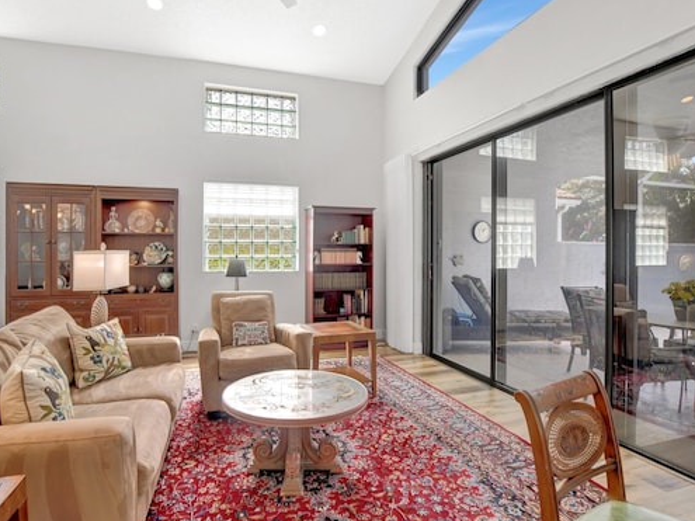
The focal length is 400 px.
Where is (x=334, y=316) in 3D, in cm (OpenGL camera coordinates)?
(-19, -77, -553)

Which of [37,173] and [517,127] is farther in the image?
[37,173]

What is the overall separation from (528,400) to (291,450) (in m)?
1.51

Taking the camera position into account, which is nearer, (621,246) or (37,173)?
(621,246)

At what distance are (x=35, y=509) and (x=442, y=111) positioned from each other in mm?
4419

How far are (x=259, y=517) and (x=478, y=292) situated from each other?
2999mm

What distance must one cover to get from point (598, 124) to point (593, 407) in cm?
235

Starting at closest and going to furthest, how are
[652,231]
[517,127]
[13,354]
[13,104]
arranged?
[13,354] → [652,231] → [517,127] → [13,104]

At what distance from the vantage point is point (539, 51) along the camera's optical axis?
310 centimetres

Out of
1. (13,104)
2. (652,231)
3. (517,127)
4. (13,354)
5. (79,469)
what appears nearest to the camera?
(79,469)

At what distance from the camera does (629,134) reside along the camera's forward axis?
8.60 feet

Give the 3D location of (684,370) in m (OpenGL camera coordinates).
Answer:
(1.94, -0.63, -2.40)

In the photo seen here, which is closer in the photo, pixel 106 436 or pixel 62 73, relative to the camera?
pixel 106 436

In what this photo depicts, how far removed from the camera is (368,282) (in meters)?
5.59

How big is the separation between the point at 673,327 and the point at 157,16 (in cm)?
524

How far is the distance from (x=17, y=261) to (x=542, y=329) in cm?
540

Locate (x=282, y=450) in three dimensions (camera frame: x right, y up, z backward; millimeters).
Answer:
(-376, -1087, -2312)

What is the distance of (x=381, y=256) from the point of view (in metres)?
5.80

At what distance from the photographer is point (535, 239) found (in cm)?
345

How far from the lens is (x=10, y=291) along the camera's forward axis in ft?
14.0

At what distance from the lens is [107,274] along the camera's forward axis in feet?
9.86

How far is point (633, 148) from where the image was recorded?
2605 mm

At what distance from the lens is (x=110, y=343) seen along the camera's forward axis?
2.70 m
